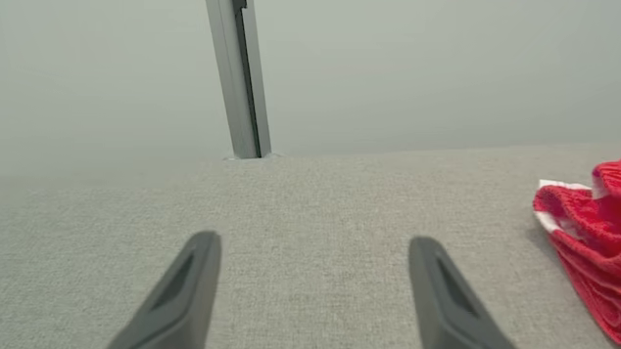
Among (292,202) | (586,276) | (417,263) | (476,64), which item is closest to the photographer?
(417,263)

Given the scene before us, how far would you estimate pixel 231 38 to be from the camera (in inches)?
28.68

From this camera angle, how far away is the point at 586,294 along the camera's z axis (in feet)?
0.831

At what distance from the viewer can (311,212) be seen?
364 millimetres

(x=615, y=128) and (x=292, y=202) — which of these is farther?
(x=615, y=128)

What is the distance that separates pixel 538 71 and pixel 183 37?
51.6cm

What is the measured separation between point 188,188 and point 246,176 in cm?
5.3

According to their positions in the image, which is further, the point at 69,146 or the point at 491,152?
the point at 69,146

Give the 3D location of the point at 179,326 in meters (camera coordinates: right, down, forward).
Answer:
(-0.022, 0.026, 0.079)

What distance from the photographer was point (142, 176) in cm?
46.6

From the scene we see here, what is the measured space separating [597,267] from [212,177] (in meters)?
0.320

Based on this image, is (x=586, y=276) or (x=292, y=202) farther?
(x=292, y=202)

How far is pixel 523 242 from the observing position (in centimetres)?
30.7

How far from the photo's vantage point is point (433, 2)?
67.2 cm

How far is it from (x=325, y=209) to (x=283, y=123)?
1.389 ft

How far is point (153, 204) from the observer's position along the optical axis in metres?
0.402

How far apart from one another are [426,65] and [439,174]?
1.097 feet

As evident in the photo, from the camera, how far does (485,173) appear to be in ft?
1.358

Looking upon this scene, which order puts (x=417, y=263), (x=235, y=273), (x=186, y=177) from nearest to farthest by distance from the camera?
(x=417, y=263) → (x=235, y=273) → (x=186, y=177)

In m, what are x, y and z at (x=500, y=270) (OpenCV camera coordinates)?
(0.115, 0.058, 0.284)

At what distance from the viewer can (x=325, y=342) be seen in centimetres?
24.3

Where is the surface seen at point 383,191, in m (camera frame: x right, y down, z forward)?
(0.060, 0.013, 0.393)

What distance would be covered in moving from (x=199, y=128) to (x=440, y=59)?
385 mm
